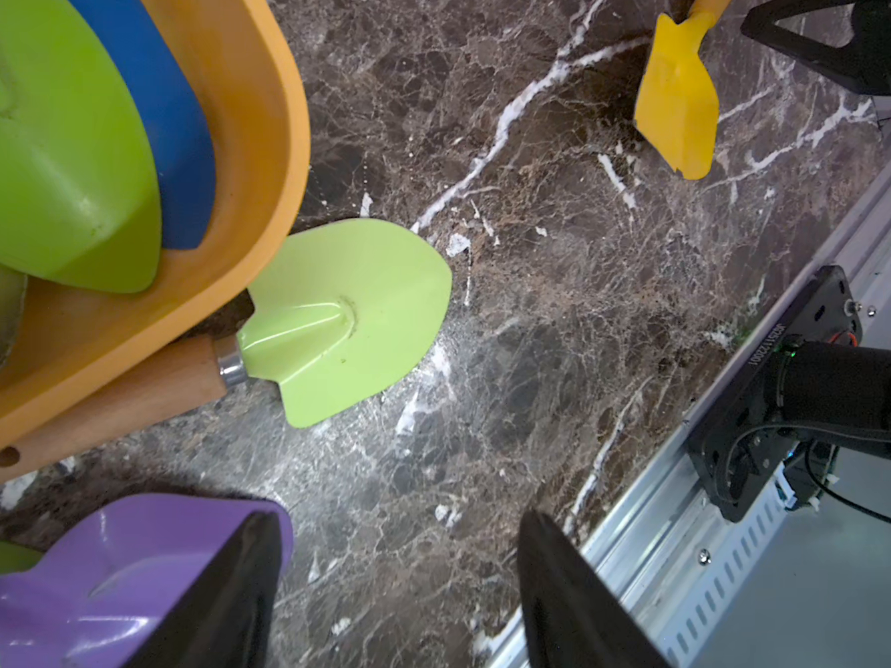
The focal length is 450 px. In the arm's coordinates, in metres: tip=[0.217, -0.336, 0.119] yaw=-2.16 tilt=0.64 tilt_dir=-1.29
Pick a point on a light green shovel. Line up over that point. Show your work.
Light green shovel: at (348, 320)
Going straight down, the gripper lands at: (298, 418)
Offset right in the picture ≈ 0.021 m
Offset up in the picture ≈ 0.036 m
Picture right, in the arm's axes = (cos(yaw), sin(yaw)) = (cos(-2.16), sin(-2.16)) = (-0.556, -0.831)
Picture up, in the arm's axes = (-sin(yaw), cos(yaw)) = (0.831, -0.556)
Move = offset right × picture right + offset up × picture up = 0.021 × (-0.556, -0.831) + 0.036 × (0.831, -0.556) = (0.018, -0.037) m
New position = tip + move = (0.217, -0.336) + (0.018, -0.037) = (0.235, -0.373) m
Distance to move = √(0.018² + (-0.037)²) = 0.041 m
Lined up already (within 0.02 m)? 0.041 ≥ 0.02, so no
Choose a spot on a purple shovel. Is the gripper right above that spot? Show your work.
Purple shovel: at (104, 576)
Going straight down, the gripper lands at: (298, 418)
Offset right in the picture ≈ -0.065 m
Offset up in the picture ≈ -0.038 m
Picture right, in the arm's axes = (cos(yaw), sin(yaw)) = (cos(-2.16), sin(-2.16)) = (-0.556, -0.831)
Picture up, in the arm's axes = (-sin(yaw), cos(yaw)) = (0.831, -0.556)
Move = offset right × picture right + offset up × picture up = -0.065 × (-0.556, -0.831) + (-0.038) × (0.831, -0.556) = (0.005, 0.075) m
New position = tip + move = (0.217, -0.336) + (0.005, 0.075) = (0.222, -0.261) m
Distance to move = √(0.005² + 0.075²) = 0.075 m
Lined up (within 0.02 m)? 0.075 ≥ 0.02, so no
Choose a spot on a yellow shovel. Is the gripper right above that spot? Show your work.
Yellow shovel: at (676, 97)
Going straight down, the gripper lands at: (298, 418)
Offset right in the picture ≈ 0.219 m
Offset up in the picture ≈ 0.151 m
Picture right, in the arm's axes = (cos(yaw), sin(yaw)) = (cos(-2.16), sin(-2.16)) = (-0.556, -0.831)
Picture up, in the arm's axes = (-sin(yaw), cos(yaw)) = (0.831, -0.556)
Move = offset right × picture right + offset up × picture up = 0.219 × (-0.556, -0.831) + 0.151 × (0.831, -0.556) = (0.004, -0.266) m
New position = tip + move = (0.217, -0.336) + (0.004, -0.266) = (0.221, -0.602) m
Distance to move = √(0.004² + (-0.266)²) = 0.266 m
Lined up (within 0.02 m)? 0.266 ≥ 0.02, so no
